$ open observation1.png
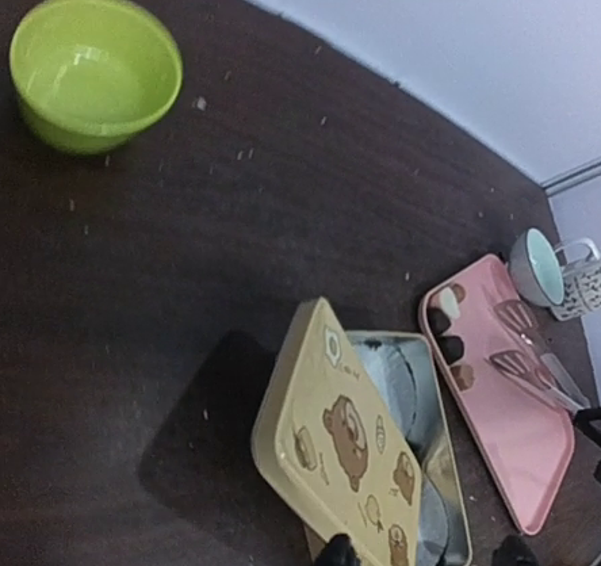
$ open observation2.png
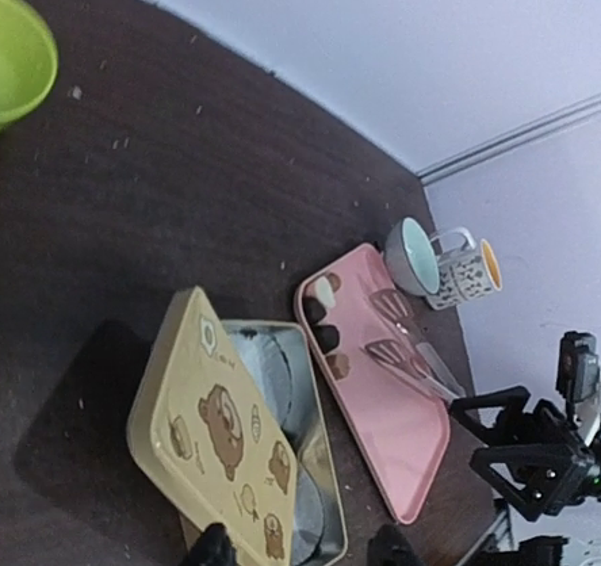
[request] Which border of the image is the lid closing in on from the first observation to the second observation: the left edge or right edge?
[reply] left edge
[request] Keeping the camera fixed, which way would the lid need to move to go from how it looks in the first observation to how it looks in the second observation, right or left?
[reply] left
